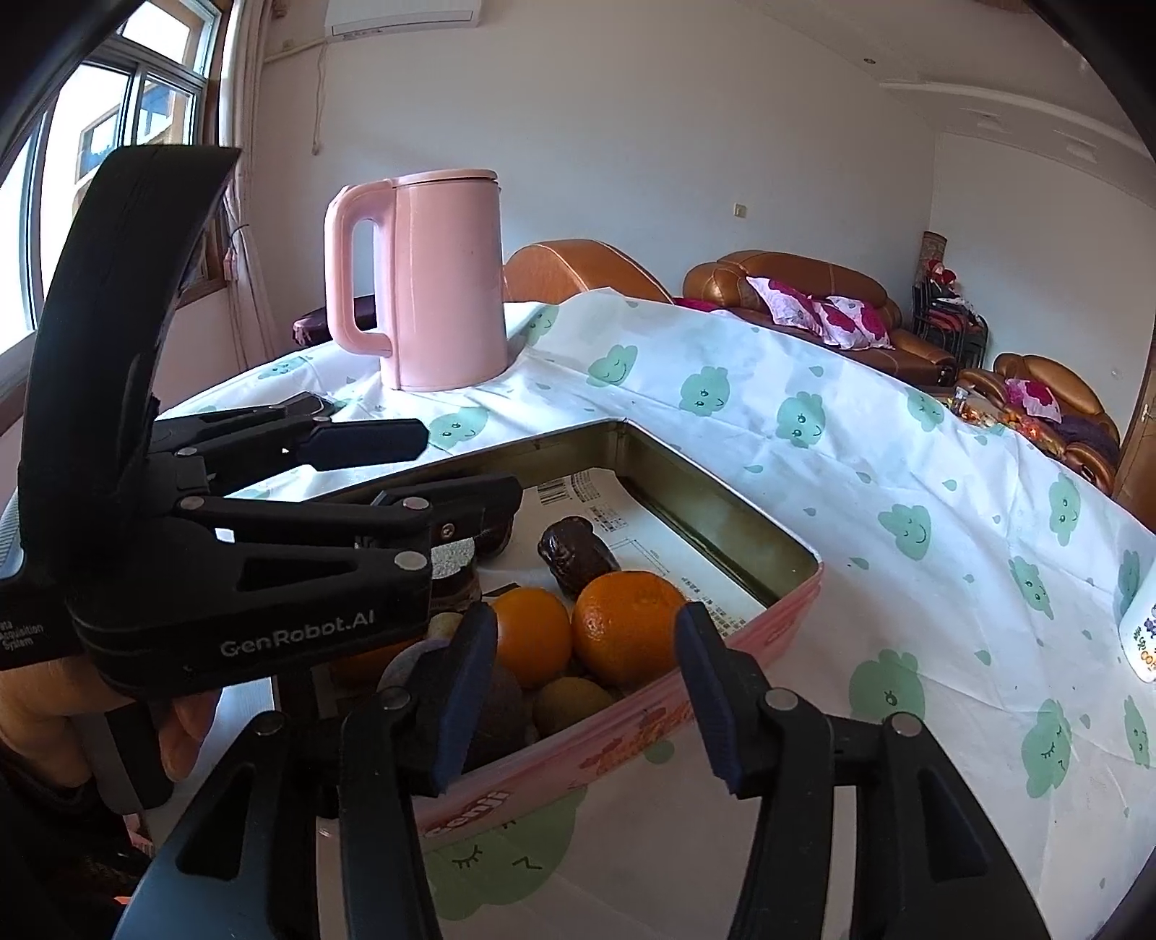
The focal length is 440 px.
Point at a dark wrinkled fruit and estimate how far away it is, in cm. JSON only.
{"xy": [576, 556], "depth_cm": 19.5}
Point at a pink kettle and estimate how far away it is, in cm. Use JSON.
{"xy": [439, 334], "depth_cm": 38.2}
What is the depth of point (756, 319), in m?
2.059
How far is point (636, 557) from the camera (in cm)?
22.5
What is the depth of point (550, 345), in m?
0.464
